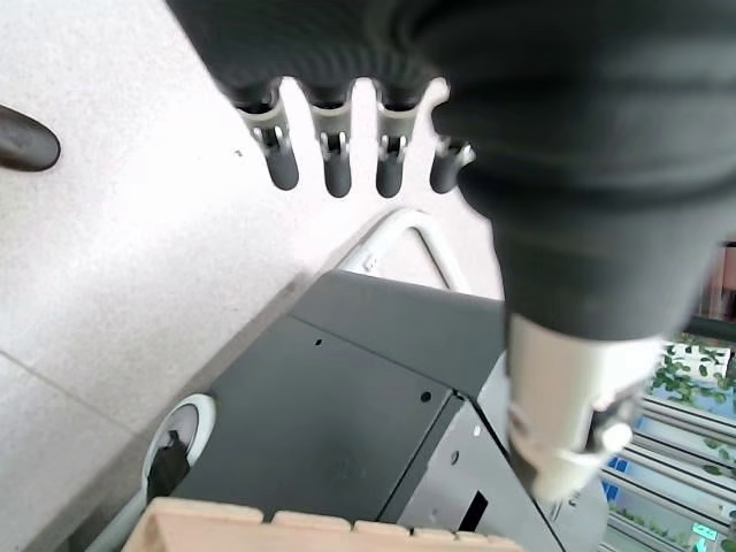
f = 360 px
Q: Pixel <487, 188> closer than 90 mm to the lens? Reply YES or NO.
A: YES
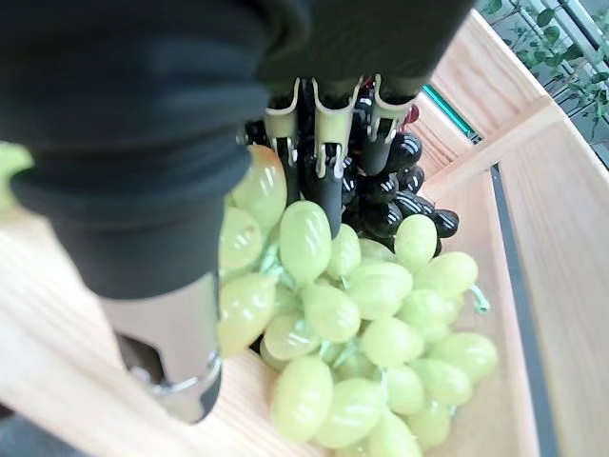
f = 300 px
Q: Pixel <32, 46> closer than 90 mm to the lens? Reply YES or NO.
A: YES
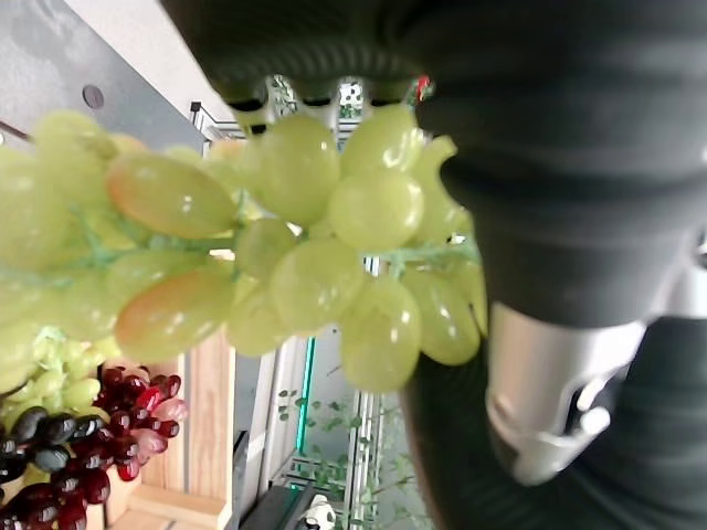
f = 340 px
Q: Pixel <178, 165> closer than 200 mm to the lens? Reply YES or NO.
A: YES
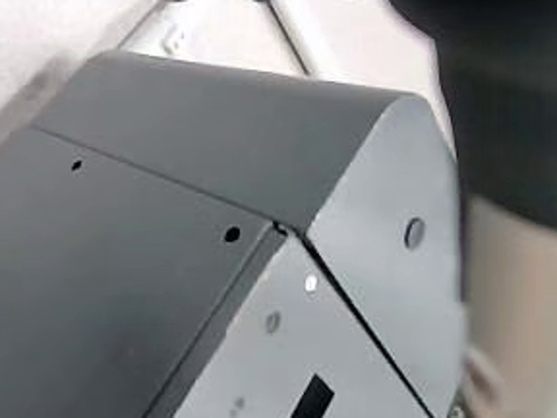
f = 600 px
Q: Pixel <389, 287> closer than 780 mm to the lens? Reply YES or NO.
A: YES
